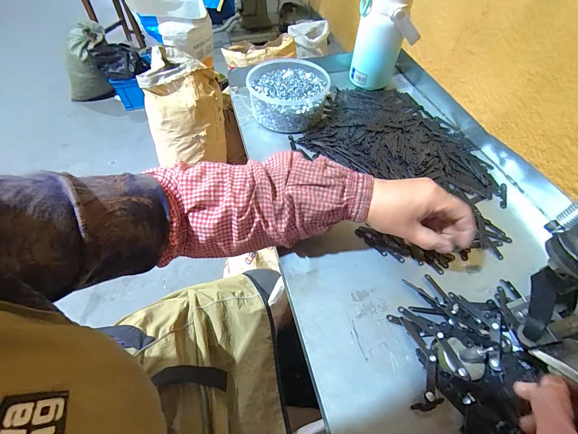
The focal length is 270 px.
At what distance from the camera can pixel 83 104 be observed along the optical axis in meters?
2.032

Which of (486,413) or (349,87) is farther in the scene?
(349,87)

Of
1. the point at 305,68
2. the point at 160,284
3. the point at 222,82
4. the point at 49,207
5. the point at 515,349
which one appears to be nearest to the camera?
the point at 49,207

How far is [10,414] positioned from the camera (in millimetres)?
152

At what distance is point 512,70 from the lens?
3.591 feet

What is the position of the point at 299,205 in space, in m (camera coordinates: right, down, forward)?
(0.011, -0.013, 0.286)

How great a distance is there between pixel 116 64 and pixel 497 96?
2.105 metres

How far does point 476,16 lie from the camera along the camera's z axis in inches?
47.71

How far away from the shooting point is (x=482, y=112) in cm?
124.3

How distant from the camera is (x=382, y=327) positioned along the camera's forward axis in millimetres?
310

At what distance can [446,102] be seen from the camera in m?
0.561

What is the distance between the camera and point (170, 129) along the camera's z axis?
111.8 centimetres

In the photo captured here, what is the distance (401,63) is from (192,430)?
31.98 inches

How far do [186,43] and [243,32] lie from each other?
1414 millimetres

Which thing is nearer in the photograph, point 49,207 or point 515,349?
point 49,207

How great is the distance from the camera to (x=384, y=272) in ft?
1.146

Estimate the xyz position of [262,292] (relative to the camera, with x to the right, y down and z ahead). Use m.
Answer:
(-0.060, 0.175, 0.629)

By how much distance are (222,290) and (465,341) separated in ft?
1.448

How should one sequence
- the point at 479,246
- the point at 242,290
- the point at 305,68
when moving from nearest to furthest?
the point at 479,246, the point at 305,68, the point at 242,290

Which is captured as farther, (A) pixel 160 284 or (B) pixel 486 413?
(A) pixel 160 284

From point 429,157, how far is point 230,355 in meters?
0.507

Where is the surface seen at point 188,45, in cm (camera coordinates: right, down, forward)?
(-48.6, -83.0, 131.7)

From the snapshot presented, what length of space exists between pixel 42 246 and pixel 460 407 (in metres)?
0.386
